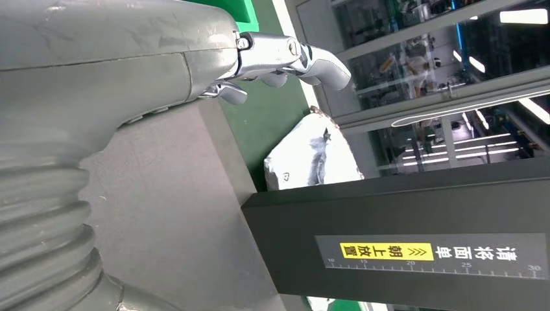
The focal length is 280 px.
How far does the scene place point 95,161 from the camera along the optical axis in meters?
0.199
